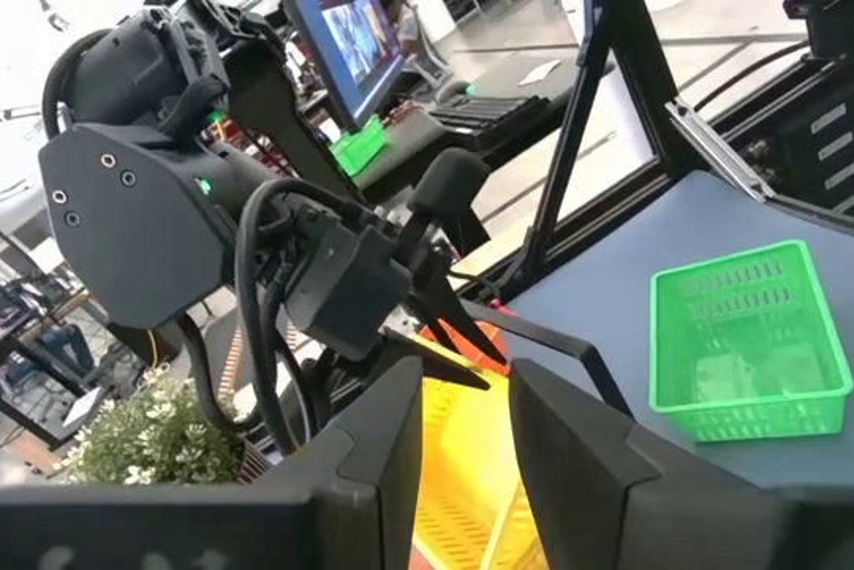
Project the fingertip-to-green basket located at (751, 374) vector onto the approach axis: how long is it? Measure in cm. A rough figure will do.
25

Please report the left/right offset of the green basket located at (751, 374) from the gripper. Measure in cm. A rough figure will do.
24 right

